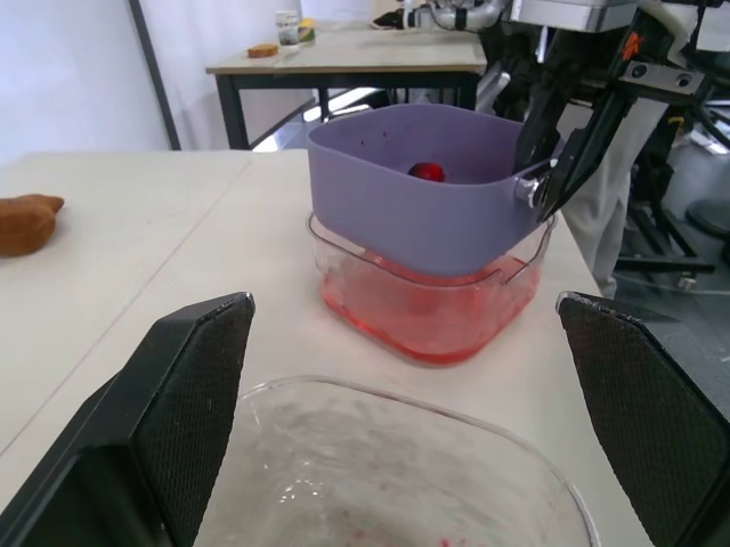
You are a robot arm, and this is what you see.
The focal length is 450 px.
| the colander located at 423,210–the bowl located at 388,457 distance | 13.7 cm |
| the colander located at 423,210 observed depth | 23.6 cm |
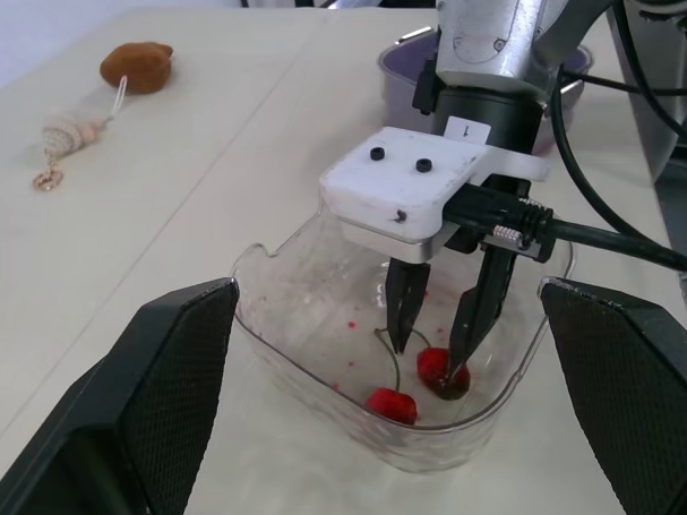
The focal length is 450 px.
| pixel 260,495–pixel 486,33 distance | 23.2 cm |
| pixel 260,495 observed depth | 22.1 cm |
